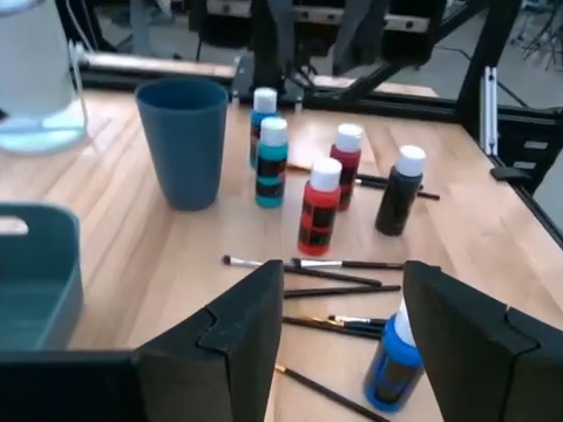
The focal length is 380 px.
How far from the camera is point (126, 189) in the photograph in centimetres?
44.6

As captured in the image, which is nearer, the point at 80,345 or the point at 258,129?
the point at 80,345

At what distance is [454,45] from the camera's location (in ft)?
13.689

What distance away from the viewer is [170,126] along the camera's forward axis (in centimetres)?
34.4

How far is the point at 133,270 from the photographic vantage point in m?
0.351

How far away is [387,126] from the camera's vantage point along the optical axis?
2.089ft

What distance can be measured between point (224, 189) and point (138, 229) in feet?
0.358

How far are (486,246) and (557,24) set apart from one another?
4802 millimetres

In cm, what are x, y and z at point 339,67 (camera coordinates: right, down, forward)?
(3.7, -9.2, 24.1)

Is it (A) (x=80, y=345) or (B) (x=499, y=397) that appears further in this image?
(A) (x=80, y=345)

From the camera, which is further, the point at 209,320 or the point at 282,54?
the point at 282,54

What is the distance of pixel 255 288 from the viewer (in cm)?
8.7

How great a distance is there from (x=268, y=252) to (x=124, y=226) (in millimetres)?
148

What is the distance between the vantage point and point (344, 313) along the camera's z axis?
32.6 cm

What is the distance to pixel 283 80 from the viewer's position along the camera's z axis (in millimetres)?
664

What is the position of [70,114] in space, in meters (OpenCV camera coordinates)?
(-0.279, -0.129, 0.527)

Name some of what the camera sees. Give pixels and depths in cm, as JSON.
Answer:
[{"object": "wooden table", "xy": [134, 235], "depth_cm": 38.8}, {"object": "blue bottle", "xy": [394, 351], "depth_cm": 22.3}, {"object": "dark blue cup", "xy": [183, 140], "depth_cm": 35.5}, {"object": "teal tray", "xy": [20, 281], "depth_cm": 32.2}, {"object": "black bottle", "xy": [399, 191], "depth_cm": 37.9}, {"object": "red bottle", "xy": [318, 210], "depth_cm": 34.3}]
